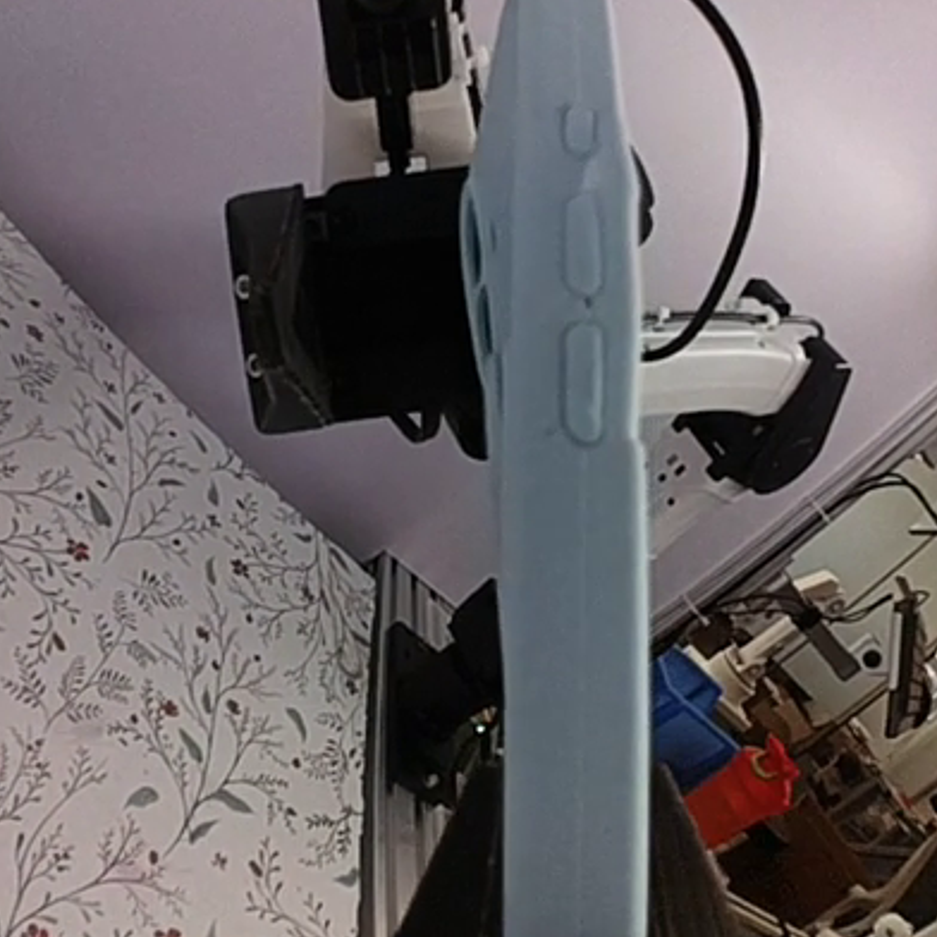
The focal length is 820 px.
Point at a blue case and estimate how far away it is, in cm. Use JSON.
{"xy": [550, 204], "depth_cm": 7.7}
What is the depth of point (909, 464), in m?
0.89
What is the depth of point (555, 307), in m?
0.07
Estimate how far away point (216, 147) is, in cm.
66.4
